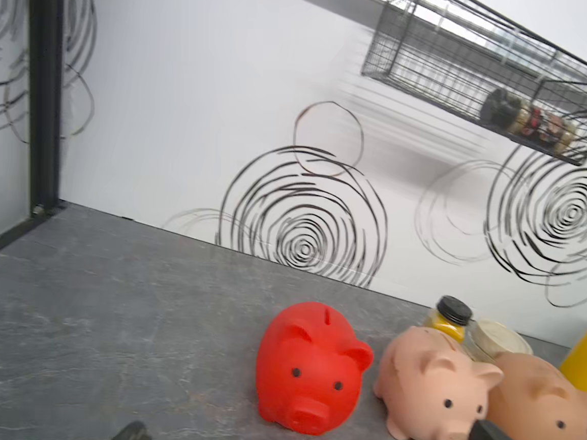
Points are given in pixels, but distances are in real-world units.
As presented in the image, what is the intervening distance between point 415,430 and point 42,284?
43.1 cm

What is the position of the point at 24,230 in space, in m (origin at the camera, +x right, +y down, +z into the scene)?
(-0.359, 0.014, 0.473)

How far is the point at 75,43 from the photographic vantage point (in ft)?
1.752

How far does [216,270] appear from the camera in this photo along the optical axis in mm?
523

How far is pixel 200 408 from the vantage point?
0.316 metres

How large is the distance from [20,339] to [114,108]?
359 mm

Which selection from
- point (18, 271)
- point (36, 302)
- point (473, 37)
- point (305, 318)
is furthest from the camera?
point (473, 37)

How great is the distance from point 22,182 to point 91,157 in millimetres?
100

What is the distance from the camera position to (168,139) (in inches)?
22.80

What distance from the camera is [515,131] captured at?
0.397 m

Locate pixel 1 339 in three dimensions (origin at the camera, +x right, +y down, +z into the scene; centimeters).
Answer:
(-27.0, 10.4, 32.3)

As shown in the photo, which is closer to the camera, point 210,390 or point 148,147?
point 210,390

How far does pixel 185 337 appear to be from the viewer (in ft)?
1.276

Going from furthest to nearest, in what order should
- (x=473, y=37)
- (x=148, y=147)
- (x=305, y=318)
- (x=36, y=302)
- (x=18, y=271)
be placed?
(x=148, y=147)
(x=473, y=37)
(x=18, y=271)
(x=36, y=302)
(x=305, y=318)

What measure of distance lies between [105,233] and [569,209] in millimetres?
811

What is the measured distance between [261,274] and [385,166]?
27.7cm

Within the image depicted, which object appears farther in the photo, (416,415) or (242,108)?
(242,108)

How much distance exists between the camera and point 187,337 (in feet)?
1.274

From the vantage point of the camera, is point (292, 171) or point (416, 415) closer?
point (416, 415)

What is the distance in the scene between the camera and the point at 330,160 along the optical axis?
593 mm

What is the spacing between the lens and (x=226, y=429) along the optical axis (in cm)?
30.5

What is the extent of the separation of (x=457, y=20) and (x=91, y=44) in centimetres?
52.8

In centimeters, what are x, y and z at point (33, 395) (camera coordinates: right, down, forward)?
(-21.5, 13.7, 28.6)
